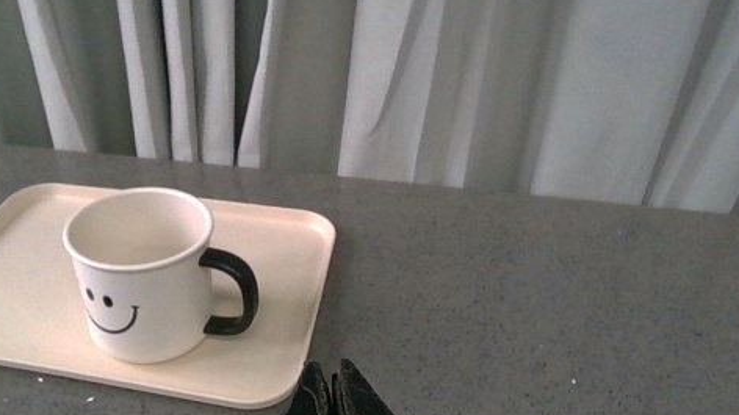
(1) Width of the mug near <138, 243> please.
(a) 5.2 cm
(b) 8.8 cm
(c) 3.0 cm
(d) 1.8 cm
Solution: b
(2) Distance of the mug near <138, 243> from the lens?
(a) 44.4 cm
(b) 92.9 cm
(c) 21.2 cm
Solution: a
